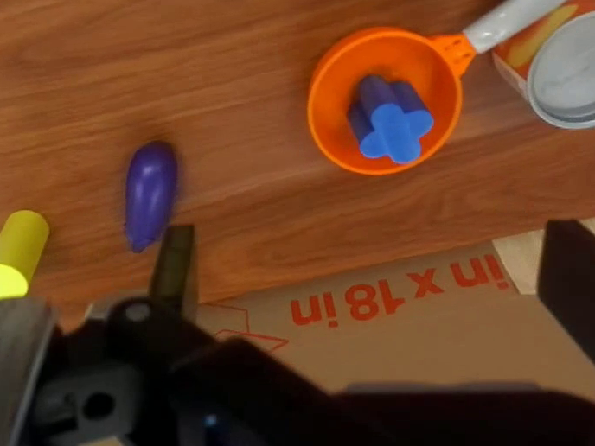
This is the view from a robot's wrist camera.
Estimate the purple eggplant's real width, not how big it looks in the image. Use millimetres. Digits only.
Answer: 33
Distance, the pot at [329, 101] to the yellow cylinder at [15, 251], in millimetres? Digits only.
Answer: 230
What depth would a depth sensor at the camera report for the peach can, in millimetres? Digits only.
Answer: 339
How far into the scene is the pot, counting from the camera, in millimetres? Digits only.
Answer: 408
